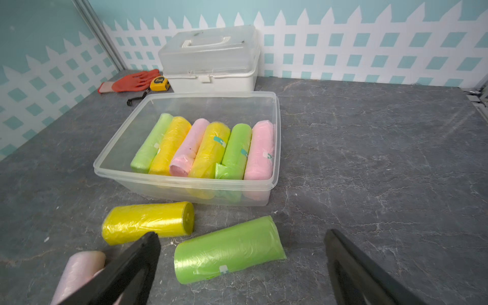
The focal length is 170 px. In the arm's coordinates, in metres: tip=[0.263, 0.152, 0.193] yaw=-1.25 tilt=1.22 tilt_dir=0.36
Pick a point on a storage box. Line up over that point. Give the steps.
Storage box: at (232, 108)
Spot straight below the gripper: (257, 288)
Error right in the picture: about -0.033 m
Error up in the picture: about 0.297 m
Picture right, in the arm's axes = (cos(yaw), sin(yaw)) = (cos(-1.25), sin(-1.25)) = (0.315, -0.949)
Picture up, in the arm's axes = (-sin(yaw), cos(yaw)) = (0.949, 0.315)
Move = error right * picture right + error up * picture up = -0.033 * (0.315, -0.949) + 0.297 * (0.949, 0.315) = (0.271, 0.125) m
Goal = tip + move = (0.263, 0.152) + (0.271, 0.125) = (0.534, 0.277) m
Distance to move = sqrt(0.271^2 + 0.125^2) = 0.298 m
Lined up to begin with (within 0.02 m)? 0.298 >= 0.02, so no
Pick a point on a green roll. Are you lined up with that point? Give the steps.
Green roll: at (243, 246)
Spot straight below the gripper: (257, 288)
Error right in the picture: about -0.015 m
Error up in the picture: about 0.039 m
Picture right, in the arm's axes = (cos(yaw), sin(yaw)) = (cos(-1.25), sin(-1.25)) = (0.315, -0.949)
Picture up, in the arm's axes = (-sin(yaw), cos(yaw)) = (0.949, 0.315)
Move = error right * picture right + error up * picture up = -0.015 * (0.315, -0.949) + 0.039 * (0.949, 0.315) = (0.032, 0.027) m
Goal = tip + move = (0.263, 0.152) + (0.032, 0.027) = (0.295, 0.179) m
Distance to move = sqrt(0.032^2 + 0.027^2) = 0.042 m
Lined up (within 0.02 m)? 0.042 >= 0.02, so no
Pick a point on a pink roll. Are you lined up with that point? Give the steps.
Pink roll: at (182, 162)
Spot straight below the gripper: (257, 288)
Error right in the picture: about -0.123 m
Error up in the picture: about 0.164 m
Picture right, in the arm's axes = (cos(yaw), sin(yaw)) = (cos(-1.25), sin(-1.25)) = (0.315, -0.949)
Picture up, in the arm's axes = (-sin(yaw), cos(yaw)) = (0.949, 0.315)
Move = error right * picture right + error up * picture up = -0.123 * (0.315, -0.949) + 0.164 * (0.949, 0.315) = (0.117, 0.168) m
Goal = tip + move = (0.263, 0.152) + (0.117, 0.168) = (0.380, 0.320) m
Distance to move = sqrt(0.117^2 + 0.168^2) = 0.205 m
Lined up (within 0.02 m)? 0.205 >= 0.02, so no
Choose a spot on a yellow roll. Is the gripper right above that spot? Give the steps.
Yellow roll: at (168, 219)
Spot straight below the gripper: (257, 288)
Error right in the picture: about -0.127 m
Error up in the picture: about 0.074 m
Picture right, in the arm's axes = (cos(yaw), sin(yaw)) = (cos(-1.25), sin(-1.25)) = (0.315, -0.949)
Picture up, in the arm's axes = (-sin(yaw), cos(yaw)) = (0.949, 0.315)
Move = error right * picture right + error up * picture up = -0.127 * (0.315, -0.949) + 0.074 * (0.949, 0.315) = (0.030, 0.144) m
Goal = tip + move = (0.263, 0.152) + (0.030, 0.144) = (0.293, 0.296) m
Distance to move = sqrt(0.030^2 + 0.144^2) = 0.147 m
Lined up (within 0.02 m)? 0.147 >= 0.02, so no
